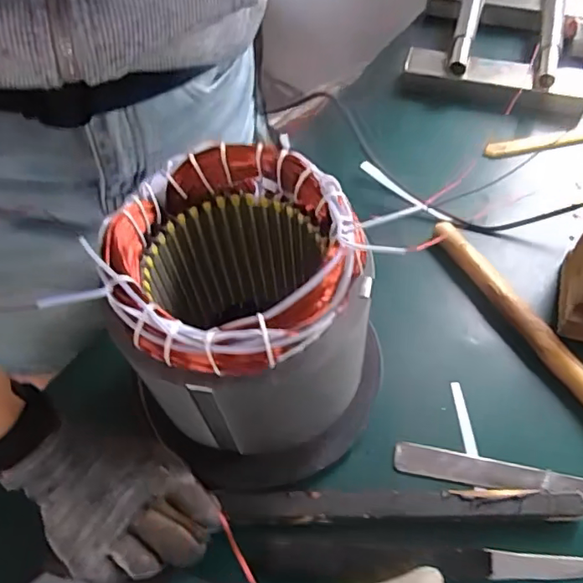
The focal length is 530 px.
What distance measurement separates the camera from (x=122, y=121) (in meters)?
0.38

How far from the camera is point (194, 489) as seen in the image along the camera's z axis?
33.2cm

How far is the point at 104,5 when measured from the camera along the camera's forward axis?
0.28 metres

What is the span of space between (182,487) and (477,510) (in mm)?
203

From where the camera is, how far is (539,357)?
42.2cm

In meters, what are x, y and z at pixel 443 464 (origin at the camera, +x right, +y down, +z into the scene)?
(0.115, 0.131, 0.378)

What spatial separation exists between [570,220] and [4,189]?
1.596 ft

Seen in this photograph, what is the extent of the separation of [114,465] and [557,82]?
55.8 centimetres

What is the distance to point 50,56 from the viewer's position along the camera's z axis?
0.27 meters

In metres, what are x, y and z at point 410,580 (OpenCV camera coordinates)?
(0.078, 0.190, 0.318)

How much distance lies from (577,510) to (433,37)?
1.744 ft

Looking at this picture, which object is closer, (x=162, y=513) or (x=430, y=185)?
(x=162, y=513)

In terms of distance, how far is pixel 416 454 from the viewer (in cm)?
38.3

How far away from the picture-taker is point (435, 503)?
354mm

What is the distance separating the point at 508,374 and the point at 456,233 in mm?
136

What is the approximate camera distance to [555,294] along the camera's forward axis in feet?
1.54

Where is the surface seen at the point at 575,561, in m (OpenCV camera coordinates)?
(0.200, 0.190, 0.336)

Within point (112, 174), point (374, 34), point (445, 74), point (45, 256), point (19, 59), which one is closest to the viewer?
point (19, 59)

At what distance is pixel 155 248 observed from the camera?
1.077 ft

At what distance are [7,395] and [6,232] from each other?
0.586ft

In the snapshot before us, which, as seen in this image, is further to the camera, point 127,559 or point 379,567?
point 379,567

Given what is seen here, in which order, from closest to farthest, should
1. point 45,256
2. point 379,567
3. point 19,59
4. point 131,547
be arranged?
1. point 19,59
2. point 131,547
3. point 379,567
4. point 45,256

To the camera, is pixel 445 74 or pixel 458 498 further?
pixel 445 74
